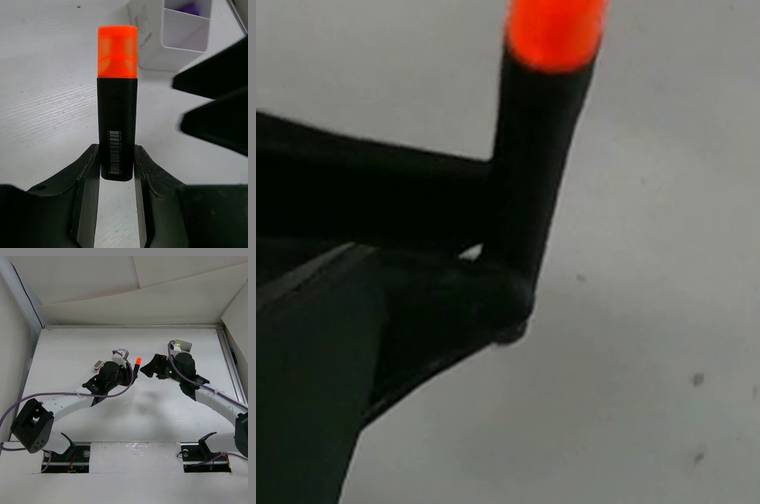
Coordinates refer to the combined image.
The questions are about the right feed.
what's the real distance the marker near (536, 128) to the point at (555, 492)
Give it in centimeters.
25.4 centimeters

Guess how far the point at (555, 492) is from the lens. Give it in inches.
15.6 inches

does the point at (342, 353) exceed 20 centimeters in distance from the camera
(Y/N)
N

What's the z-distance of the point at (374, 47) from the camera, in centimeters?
52.4 centimeters

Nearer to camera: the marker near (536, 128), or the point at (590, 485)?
The marker near (536, 128)

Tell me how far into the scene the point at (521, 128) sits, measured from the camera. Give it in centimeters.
17.1 centimeters

